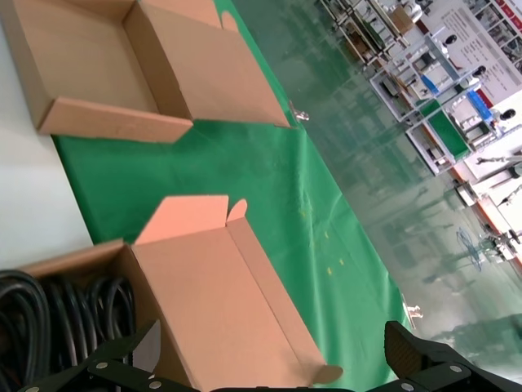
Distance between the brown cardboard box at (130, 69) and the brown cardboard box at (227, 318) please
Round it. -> ~0.39 m.
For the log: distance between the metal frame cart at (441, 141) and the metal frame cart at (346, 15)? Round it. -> ~2.46 m.
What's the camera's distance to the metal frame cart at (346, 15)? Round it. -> ~4.96 m.
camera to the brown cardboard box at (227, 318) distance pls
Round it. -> ~0.34 m.
